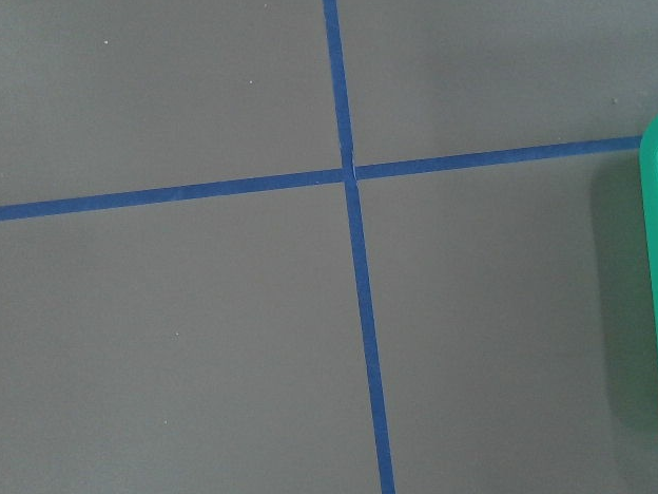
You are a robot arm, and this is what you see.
(1) Camera-to-surface at <221, 115> range? Tell me briefly.
Solution: Maybe 358 mm.
(2) So how far away from us is the surface at <564, 451> in this picture? Tell me briefly.
Solution: Somewhere near 372 mm.
(3) For this image, determine the depth of the surface at <500, 94>. Tell me briefly.
Solution: The depth is 369 mm.
